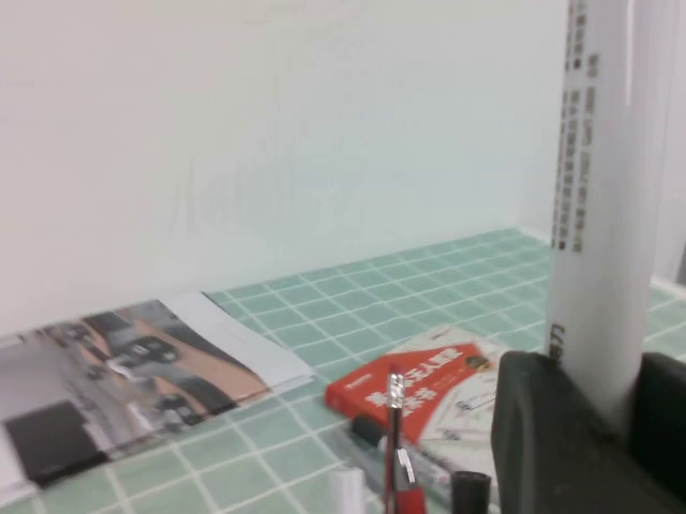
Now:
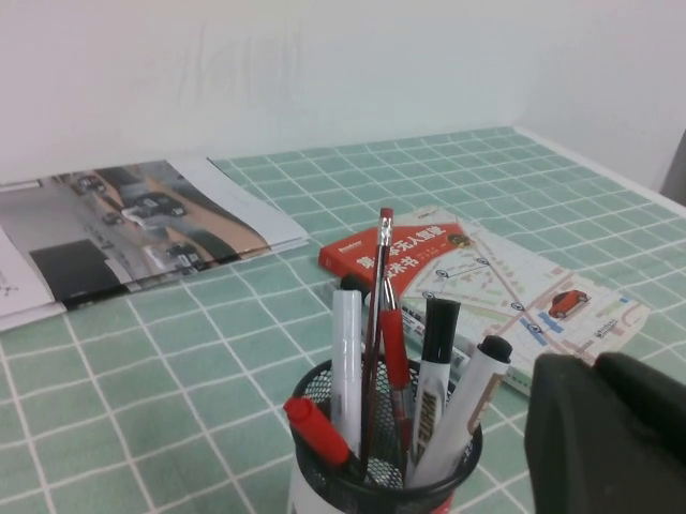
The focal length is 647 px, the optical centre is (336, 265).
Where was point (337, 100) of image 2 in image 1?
[333, 219]
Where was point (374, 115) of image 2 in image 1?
[374, 230]
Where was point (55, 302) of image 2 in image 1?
[25, 481]
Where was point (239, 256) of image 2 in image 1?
[236, 403]
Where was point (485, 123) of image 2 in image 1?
[489, 228]
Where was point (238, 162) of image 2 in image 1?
[234, 292]
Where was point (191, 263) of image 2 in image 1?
[181, 419]
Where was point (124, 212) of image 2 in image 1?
[110, 363]
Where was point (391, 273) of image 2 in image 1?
[407, 410]
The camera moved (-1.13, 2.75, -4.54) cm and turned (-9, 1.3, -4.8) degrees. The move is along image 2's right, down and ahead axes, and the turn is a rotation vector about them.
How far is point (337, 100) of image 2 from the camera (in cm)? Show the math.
Same point in image 1: (333, 219)
Lens distortion: small
With the camera's turn undone = (333, 219) rotated by (9, -1.3, 4.8) degrees = (326, 114)
Parallax in y = 114 - 100 = 14 px
Pixels from centre = 114 - 265 = -151 px
Depth = (focal length * move down - pixels from centre * move ahead) / parallax = (647 * 2.75 - (-151) * (-4.54)) / 14 = (1779.25 - 685.54) / 14 = 1093.71 / 14 = 78.1 cm
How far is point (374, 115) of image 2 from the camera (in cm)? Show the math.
Same point in image 1: (374, 230)
Lens distortion: small
With the camera's turn undone = (374, 230) rotated by (9, -1.3, 4.8) degrees = (367, 129)
Parallax in y = 129 - 115 = 14 px
Pixels from centre = 129 - 265 = -136 px
Depth = (focal length * move down - pixels from centre * move ahead) / parallax = (647 * 2.75 - (-136) * (-4.54)) / 14 = (1779.25 - 617.44) / 14 = 1161.81 / 14 = 83.0 cm
